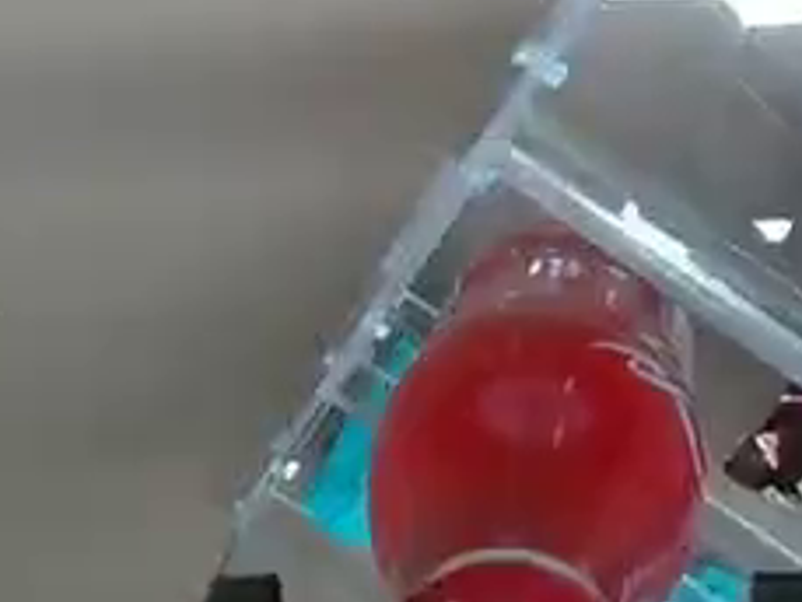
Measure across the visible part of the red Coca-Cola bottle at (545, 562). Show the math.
Physical size ≈ 4.0 cm
Endpoints: (373, 528), (668, 587)
Apparent size = √((668 − 373)² + (587 − 528)²) = 301 px
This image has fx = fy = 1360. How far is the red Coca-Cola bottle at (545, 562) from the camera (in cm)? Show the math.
Distance from the camera = focal length × physical size ÷ apparent size = 1360 × 4.0 ÷ 301 = 18.1 cm
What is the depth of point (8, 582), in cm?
40.3
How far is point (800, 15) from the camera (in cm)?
21.9
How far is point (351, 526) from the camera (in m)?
0.370
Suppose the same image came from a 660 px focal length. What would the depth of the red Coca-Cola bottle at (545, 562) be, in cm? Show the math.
Distance from the camera = focal length × physical size ÷ apparent size = 660 × 4.0 ÷ 301 = 8.8 cm
